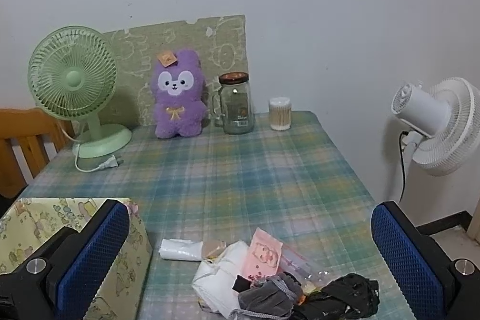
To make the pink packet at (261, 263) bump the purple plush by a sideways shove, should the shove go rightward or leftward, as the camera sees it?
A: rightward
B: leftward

B: leftward

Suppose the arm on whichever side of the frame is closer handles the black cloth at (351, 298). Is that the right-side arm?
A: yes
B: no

A: yes

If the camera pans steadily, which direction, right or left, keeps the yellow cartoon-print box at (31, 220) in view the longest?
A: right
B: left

B: left

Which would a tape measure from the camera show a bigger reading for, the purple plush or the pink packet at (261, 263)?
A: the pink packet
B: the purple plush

B: the purple plush

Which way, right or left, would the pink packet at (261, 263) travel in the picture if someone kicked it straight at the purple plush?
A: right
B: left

B: left

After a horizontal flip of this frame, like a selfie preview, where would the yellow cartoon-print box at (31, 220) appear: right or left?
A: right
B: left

A: right

